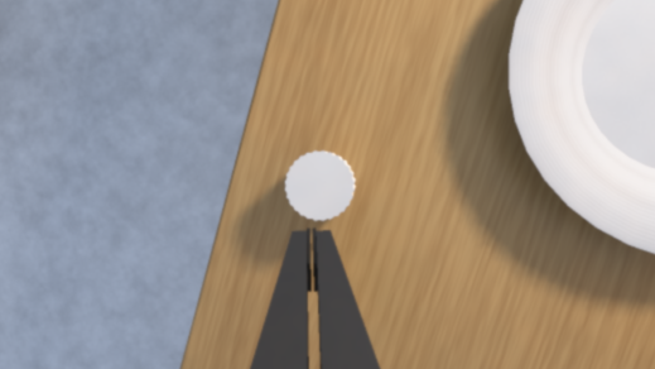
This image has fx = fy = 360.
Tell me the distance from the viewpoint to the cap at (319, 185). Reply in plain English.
16.4 centimeters, roughly.

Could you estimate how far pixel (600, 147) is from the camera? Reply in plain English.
Estimated at 16.6 centimeters.

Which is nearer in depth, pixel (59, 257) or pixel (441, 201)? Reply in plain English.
Pixel (441, 201) is in front.

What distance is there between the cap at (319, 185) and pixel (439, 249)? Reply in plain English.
Around 6.8 centimeters, point to point.

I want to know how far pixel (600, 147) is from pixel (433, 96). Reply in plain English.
Around 7.3 centimeters, point to point.

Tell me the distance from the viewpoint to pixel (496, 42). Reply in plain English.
Somewhere near 17.4 centimeters.

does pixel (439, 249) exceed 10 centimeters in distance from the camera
yes

